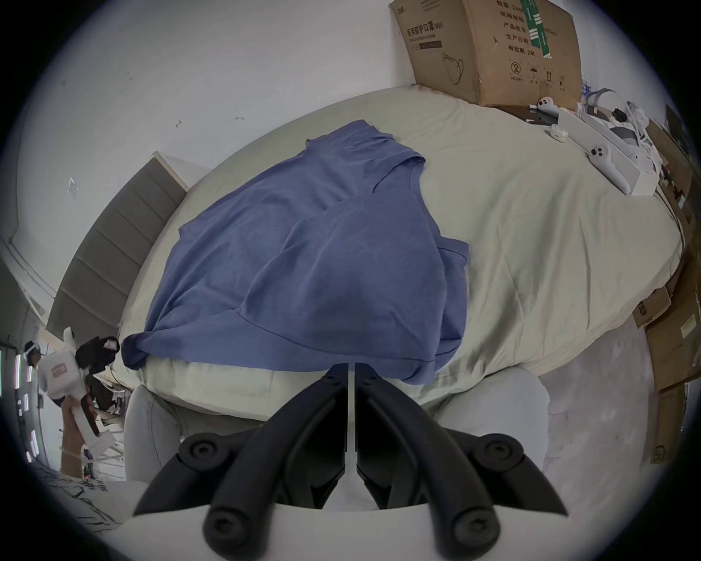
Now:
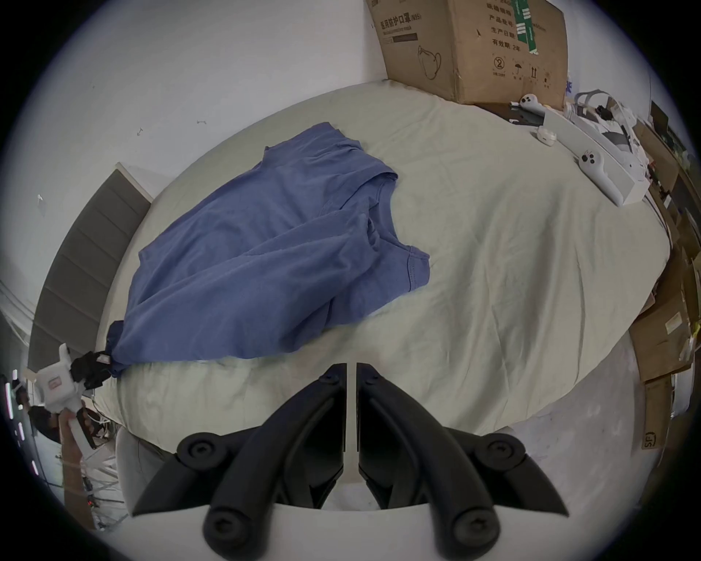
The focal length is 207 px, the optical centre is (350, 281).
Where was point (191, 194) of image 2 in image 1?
[233, 179]
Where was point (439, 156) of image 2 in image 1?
[460, 147]
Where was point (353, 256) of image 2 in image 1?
[390, 210]
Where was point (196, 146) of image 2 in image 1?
[234, 140]
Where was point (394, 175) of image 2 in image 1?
[423, 159]
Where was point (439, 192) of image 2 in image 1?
[460, 173]
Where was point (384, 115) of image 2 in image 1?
[413, 115]
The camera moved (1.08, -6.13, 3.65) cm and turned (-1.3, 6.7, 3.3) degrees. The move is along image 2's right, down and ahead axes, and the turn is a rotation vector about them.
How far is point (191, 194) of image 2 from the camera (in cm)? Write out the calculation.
In image 1: (233, 179)
Lens distortion: too large to triangulate
Depth by eye ≈ 47.9 cm
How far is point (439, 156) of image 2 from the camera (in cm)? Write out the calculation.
In image 1: (460, 147)
Lens distortion: too large to triangulate
Depth by eye ≈ 25.6 cm
